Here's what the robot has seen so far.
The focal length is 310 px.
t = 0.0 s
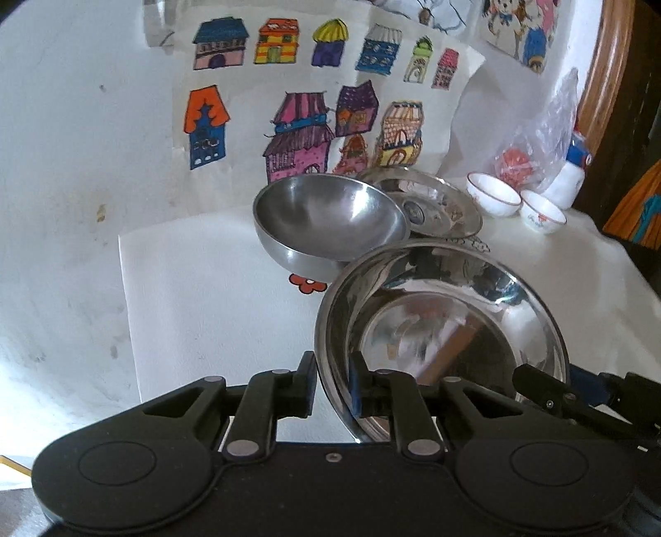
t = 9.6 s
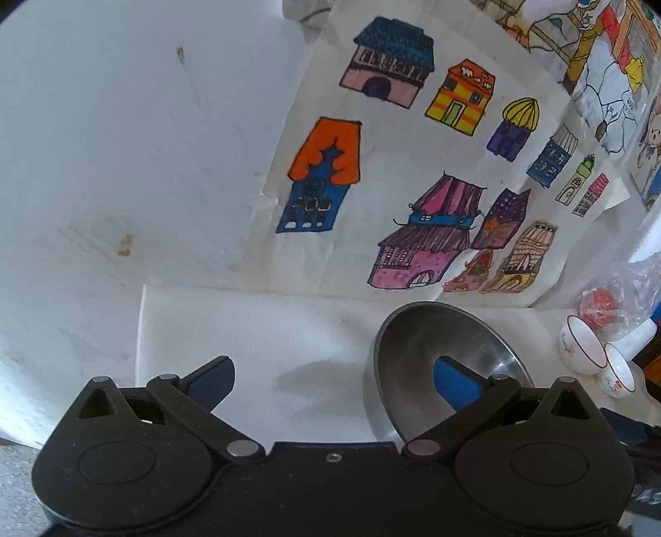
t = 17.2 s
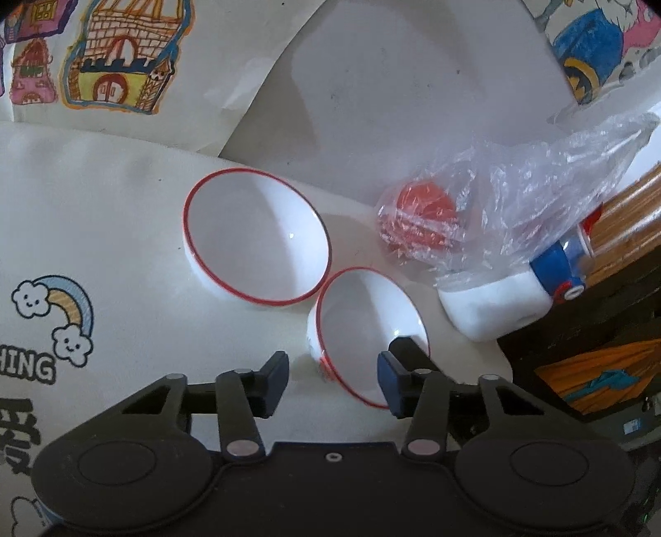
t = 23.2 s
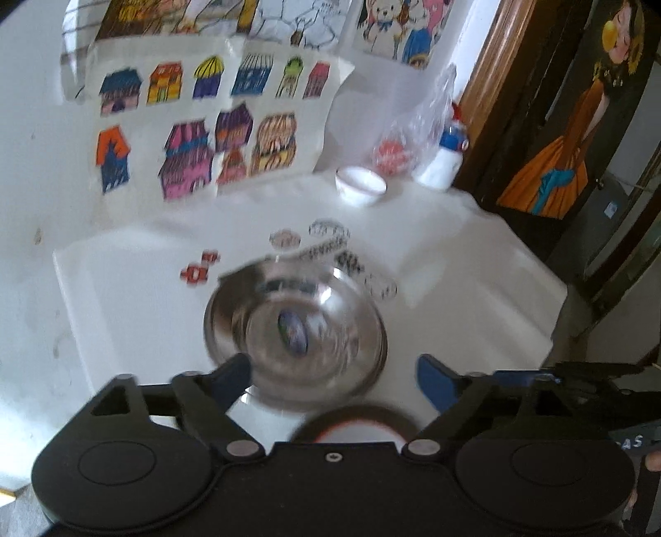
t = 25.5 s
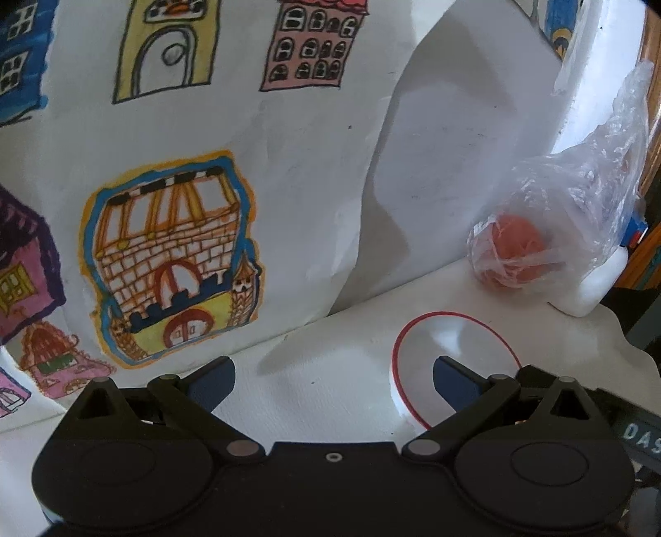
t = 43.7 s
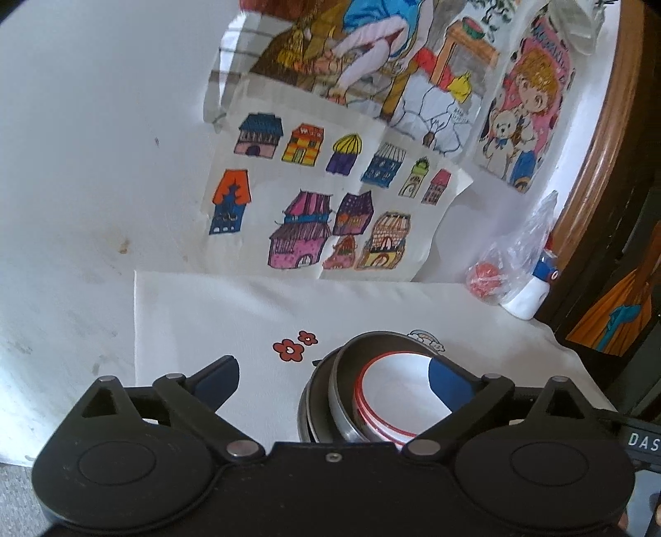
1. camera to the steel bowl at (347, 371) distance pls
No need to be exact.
0.22 m.
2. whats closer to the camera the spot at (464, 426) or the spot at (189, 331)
The spot at (464, 426).
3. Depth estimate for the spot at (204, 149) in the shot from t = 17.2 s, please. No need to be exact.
0.20 m.
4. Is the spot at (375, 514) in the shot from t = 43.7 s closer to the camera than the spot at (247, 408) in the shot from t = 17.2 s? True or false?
True.
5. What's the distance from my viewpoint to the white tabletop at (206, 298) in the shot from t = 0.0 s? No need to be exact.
0.23 m.
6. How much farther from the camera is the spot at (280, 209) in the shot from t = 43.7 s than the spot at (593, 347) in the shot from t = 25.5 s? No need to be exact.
0.12 m.
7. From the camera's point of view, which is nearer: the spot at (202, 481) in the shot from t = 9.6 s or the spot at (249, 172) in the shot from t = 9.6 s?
The spot at (202, 481) in the shot from t = 9.6 s.
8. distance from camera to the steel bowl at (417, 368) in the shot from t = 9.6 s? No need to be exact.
0.19 m.
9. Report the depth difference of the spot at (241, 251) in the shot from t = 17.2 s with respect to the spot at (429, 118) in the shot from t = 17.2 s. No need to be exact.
-0.03 m.
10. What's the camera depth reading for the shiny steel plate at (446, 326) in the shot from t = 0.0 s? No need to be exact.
0.20 m.
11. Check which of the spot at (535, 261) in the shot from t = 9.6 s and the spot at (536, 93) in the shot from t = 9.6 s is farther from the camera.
The spot at (535, 261) in the shot from t = 9.6 s.
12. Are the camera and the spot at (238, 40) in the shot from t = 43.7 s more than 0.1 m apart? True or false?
True.
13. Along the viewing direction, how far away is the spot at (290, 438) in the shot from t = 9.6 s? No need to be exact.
0.15 m.
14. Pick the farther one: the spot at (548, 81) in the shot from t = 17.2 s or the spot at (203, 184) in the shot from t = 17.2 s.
The spot at (548, 81) in the shot from t = 17.2 s.
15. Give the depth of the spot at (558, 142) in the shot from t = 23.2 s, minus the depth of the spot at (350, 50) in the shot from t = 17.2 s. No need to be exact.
0.61 m.
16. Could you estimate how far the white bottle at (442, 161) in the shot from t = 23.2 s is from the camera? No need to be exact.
0.57 m.
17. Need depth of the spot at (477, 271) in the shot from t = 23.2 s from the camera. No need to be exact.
0.46 m.
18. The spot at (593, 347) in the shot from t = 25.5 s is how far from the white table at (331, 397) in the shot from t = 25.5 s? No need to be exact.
0.29 m.
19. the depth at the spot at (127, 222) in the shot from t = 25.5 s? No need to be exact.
0.09 m.
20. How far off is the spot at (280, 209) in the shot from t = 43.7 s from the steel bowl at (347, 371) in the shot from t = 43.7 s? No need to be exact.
0.21 m.
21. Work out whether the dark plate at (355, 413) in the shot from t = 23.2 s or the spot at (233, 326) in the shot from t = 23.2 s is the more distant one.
The spot at (233, 326) in the shot from t = 23.2 s.
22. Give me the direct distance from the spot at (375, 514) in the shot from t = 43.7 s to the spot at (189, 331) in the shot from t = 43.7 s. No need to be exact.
0.27 m.
